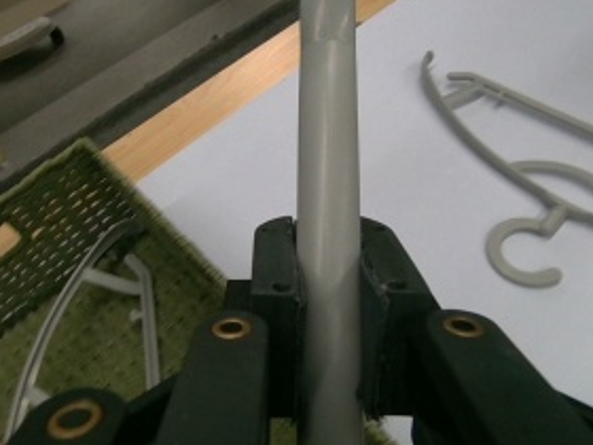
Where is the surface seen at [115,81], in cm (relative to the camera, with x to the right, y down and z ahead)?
(-62.6, -48.7, 155.0)

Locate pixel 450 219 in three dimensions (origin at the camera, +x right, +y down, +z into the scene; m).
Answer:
(0.136, -0.003, 0.418)

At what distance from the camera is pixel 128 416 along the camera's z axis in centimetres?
6.0

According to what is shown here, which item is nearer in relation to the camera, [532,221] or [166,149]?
[532,221]

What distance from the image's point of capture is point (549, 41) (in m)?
0.545

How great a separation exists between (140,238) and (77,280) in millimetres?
75

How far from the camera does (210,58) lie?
1.615 metres

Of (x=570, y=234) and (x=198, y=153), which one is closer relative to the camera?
(x=570, y=234)

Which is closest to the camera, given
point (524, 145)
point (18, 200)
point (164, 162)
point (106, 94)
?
point (18, 200)

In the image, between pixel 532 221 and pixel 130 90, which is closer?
pixel 532 221

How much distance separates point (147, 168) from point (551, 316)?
413 mm

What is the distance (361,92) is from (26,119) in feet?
4.535

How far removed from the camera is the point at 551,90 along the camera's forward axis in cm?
49.9

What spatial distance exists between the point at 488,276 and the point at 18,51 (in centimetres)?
180.6

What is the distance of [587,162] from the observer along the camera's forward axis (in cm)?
44.1

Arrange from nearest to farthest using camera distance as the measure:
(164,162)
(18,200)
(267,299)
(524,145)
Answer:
1. (267,299)
2. (18,200)
3. (524,145)
4. (164,162)

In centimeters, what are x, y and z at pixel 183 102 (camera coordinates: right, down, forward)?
(-14.2, -15.0, 56.8)

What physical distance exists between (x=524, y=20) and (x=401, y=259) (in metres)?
0.599

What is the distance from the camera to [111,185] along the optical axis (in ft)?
1.249

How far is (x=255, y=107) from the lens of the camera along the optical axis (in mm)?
523

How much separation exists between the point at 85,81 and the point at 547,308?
1.619m

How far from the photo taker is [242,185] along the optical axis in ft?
1.508

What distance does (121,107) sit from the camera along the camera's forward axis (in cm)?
147.4
